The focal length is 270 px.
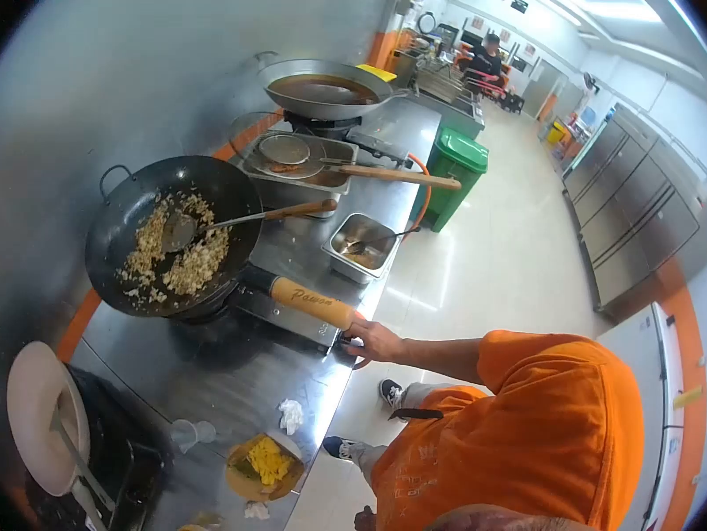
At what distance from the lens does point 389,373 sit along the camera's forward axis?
1372 mm

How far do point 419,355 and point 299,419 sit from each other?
0.274 m

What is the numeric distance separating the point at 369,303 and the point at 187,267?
447 millimetres

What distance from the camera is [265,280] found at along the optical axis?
0.436m

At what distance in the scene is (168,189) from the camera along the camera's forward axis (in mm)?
520

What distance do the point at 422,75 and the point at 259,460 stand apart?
216.3 cm

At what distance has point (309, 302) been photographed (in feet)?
1.228

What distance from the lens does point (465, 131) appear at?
156.6cm

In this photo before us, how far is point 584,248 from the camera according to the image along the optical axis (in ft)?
8.026

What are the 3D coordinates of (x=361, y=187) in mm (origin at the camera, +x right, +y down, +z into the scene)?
(30, -289, 974)

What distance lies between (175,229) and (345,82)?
0.859 m

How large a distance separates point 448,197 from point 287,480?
6.181ft

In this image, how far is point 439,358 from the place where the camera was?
44.4cm

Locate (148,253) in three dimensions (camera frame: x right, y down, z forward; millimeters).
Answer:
(-448, -27, 466)

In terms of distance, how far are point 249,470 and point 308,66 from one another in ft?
4.241

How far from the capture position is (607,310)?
169.2 cm

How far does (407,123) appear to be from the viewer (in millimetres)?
1677

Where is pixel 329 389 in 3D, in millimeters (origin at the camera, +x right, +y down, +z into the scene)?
(-56, 283, 576)
